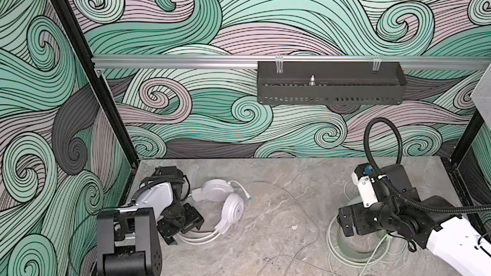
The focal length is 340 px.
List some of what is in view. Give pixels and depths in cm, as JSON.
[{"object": "white over-ear headphones", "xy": [216, 190], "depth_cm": 106.9}]
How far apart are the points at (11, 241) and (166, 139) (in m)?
0.608
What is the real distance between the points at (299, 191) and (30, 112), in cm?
76.4
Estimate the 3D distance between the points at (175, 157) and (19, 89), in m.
0.579
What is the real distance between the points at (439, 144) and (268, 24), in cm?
76.7
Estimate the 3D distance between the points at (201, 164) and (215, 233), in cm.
34.1
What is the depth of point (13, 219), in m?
0.722
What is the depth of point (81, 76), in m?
0.975
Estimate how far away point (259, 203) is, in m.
1.121
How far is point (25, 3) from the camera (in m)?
0.759
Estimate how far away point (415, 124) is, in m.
1.189
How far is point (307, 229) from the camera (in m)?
1.056
